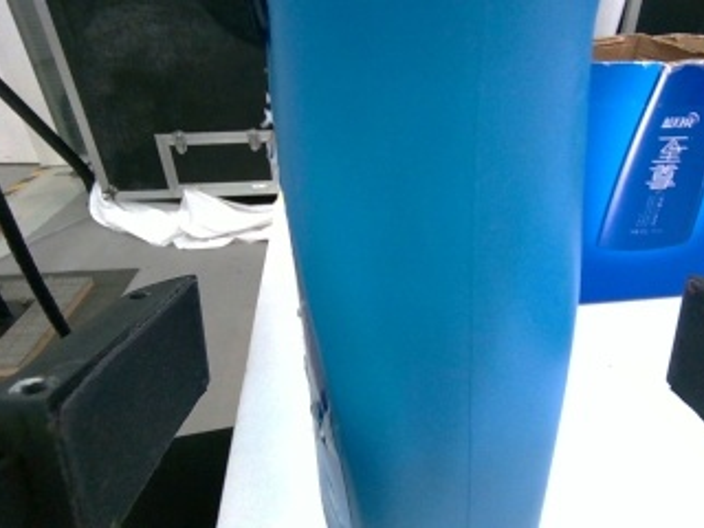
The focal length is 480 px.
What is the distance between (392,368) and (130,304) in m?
0.05

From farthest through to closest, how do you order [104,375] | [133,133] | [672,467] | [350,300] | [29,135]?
[29,135]
[133,133]
[672,467]
[350,300]
[104,375]

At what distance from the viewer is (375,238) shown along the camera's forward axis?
0.275ft

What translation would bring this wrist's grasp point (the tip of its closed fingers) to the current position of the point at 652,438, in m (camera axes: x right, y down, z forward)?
(0.137, 0.084, 0.123)

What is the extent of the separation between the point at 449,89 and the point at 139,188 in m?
2.10

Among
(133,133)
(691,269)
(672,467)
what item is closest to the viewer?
(672,467)

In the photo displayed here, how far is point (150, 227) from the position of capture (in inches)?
75.08

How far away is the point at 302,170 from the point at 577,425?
228 mm

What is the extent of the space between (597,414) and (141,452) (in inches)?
9.75

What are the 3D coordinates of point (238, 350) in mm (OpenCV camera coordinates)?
(-302, 235, 1324)

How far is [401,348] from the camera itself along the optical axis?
0.09 meters

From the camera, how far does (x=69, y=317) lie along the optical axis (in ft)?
4.96

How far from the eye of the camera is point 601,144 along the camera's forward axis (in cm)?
26.9

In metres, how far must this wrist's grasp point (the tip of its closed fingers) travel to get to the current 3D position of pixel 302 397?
0.19

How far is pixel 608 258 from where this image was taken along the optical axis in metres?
0.31

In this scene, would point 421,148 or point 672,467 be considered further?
point 672,467

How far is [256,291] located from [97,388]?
1524mm

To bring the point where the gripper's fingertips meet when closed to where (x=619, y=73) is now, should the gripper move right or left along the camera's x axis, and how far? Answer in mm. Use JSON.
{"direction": "right", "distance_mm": 127}

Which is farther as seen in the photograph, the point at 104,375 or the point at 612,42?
the point at 612,42

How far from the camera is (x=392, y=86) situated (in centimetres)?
7.3

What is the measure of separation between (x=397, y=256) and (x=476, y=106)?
2.8 cm

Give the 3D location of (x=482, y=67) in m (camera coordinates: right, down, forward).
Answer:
(0.020, -0.030, 0.071)

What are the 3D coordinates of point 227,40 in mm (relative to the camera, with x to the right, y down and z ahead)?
(-416, -755, 1649)

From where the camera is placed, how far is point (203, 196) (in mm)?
1890

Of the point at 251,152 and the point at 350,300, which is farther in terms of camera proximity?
the point at 251,152

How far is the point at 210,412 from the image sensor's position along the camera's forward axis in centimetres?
114.8

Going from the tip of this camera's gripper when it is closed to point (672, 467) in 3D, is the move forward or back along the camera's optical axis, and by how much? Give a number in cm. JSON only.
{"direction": "forward", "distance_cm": 10.8}
